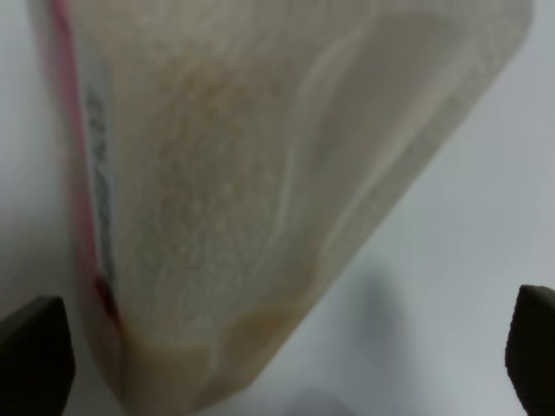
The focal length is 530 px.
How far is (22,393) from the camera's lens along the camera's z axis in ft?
0.321

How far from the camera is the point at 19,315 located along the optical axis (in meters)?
0.102

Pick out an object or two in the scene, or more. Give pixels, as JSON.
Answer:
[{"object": "bottle", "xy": [261, 173]}]

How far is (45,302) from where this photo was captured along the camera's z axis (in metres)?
0.111

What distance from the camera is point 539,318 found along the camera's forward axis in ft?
0.362
